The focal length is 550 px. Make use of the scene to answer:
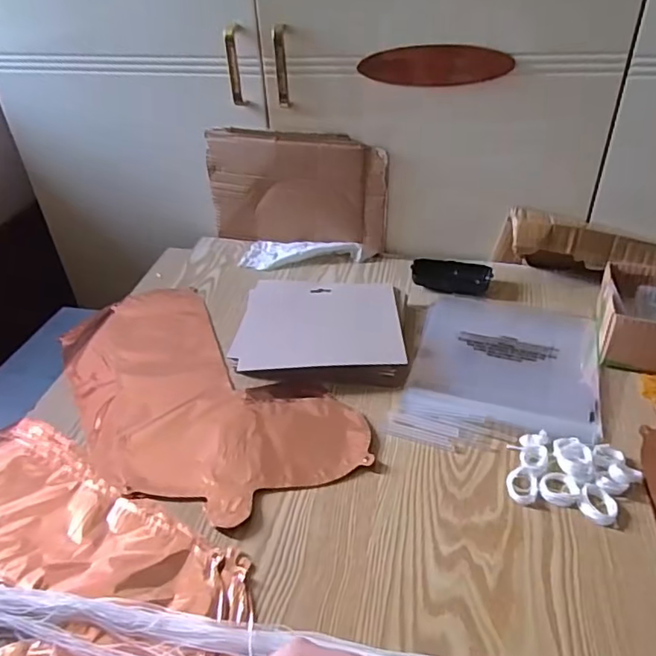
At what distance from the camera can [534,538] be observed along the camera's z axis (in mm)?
484

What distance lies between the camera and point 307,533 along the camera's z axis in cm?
49.7

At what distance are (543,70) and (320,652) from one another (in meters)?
0.705

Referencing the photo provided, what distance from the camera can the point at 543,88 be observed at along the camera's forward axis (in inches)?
28.29

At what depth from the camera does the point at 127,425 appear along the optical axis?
0.608 metres

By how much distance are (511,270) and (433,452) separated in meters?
0.375

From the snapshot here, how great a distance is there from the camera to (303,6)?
2.326 feet

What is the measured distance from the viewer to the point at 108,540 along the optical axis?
0.491 metres

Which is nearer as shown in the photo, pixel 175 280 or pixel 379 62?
pixel 379 62

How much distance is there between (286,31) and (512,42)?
29.0cm

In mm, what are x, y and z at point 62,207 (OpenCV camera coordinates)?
(-537, -244, 1122)

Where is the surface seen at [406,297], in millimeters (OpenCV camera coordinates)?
(108, -42, 760)

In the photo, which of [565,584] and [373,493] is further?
[373,493]

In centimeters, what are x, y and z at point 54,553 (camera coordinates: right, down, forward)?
(-24.0, 19.8, 48.6)

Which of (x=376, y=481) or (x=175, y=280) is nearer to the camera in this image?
(x=376, y=481)

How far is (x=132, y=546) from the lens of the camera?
0.486 meters

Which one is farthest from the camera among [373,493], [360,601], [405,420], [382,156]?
[382,156]

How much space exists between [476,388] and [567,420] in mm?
102

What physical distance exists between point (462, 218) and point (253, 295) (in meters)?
0.342

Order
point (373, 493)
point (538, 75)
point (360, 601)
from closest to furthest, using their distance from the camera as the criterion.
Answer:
point (360, 601)
point (373, 493)
point (538, 75)

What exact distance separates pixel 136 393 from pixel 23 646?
0.284 metres

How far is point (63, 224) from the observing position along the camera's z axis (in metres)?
1.127

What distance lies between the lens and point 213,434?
1.944 feet
